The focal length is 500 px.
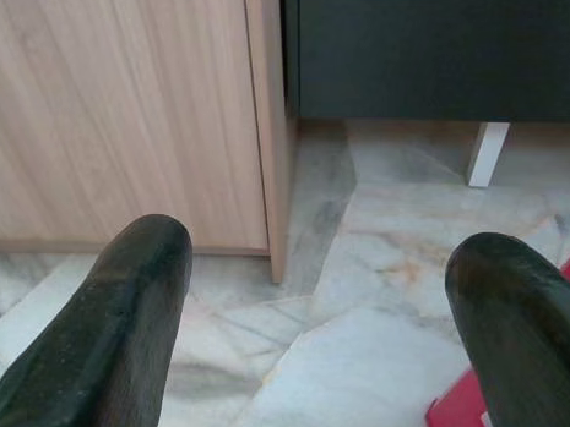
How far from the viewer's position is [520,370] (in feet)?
0.254

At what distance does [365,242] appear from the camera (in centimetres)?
91.9

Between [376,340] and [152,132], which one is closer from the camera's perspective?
[152,132]

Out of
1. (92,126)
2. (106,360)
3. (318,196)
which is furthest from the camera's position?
(318,196)

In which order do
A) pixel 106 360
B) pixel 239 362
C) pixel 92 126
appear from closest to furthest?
pixel 106 360 < pixel 92 126 < pixel 239 362

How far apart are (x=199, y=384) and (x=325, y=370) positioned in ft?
0.625

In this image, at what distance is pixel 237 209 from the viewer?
72.9 centimetres

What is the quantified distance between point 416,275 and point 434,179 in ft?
0.870

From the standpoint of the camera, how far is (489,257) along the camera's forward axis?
0.089m

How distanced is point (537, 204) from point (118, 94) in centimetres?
80.2

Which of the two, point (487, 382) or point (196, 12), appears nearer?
point (487, 382)

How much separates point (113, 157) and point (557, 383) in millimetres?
670

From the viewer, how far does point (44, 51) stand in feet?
1.848

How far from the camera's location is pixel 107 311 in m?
0.067

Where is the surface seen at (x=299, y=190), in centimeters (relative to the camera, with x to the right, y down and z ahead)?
(2.9, -4.8, 102.8)

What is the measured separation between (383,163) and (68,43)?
0.699 meters

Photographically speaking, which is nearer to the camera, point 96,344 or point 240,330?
point 96,344

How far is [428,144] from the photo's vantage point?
1121 mm

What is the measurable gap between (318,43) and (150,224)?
26.13 inches

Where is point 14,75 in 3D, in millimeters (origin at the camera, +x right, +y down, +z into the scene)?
(-320, -163, 588)

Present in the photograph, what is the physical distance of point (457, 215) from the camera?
96.0 cm

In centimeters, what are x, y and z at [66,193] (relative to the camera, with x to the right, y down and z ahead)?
(-32.3, -2.9, 73.3)

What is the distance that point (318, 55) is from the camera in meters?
0.726
